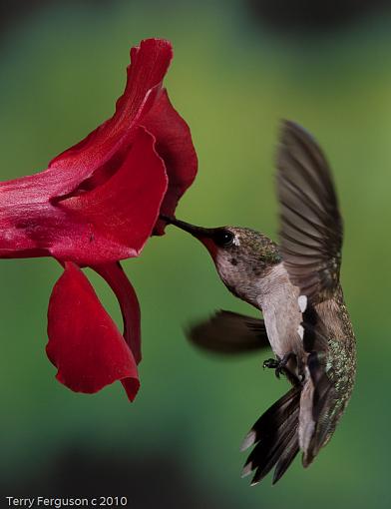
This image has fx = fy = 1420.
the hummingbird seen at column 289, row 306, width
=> 4.1 cm
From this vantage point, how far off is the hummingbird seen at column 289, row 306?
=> 37.7 cm
